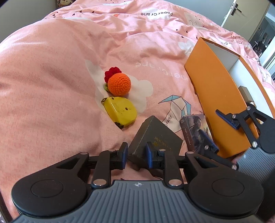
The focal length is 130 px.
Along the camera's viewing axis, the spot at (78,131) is 12.0cm out.
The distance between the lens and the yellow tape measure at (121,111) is 20.8cm.
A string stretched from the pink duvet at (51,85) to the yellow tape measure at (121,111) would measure 11.8cm.
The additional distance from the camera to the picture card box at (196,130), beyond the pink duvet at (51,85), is 12.1cm.
